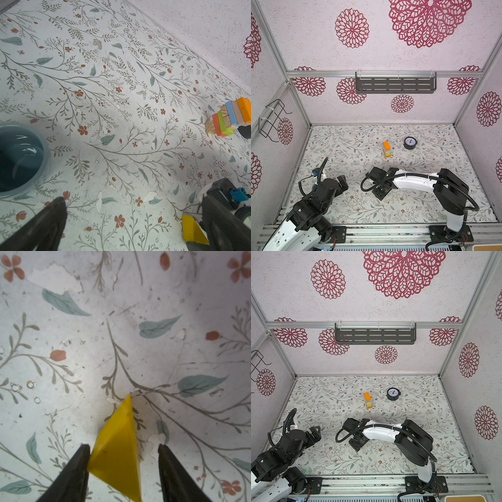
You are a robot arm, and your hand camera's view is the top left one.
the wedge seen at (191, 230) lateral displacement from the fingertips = Right by 0.11 metres.
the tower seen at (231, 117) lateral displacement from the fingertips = Right by 0.25 metres.
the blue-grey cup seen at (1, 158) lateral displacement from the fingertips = Left by 0.18 metres.
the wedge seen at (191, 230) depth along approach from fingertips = 0.09 metres.
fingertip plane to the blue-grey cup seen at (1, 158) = 0.10 metres.
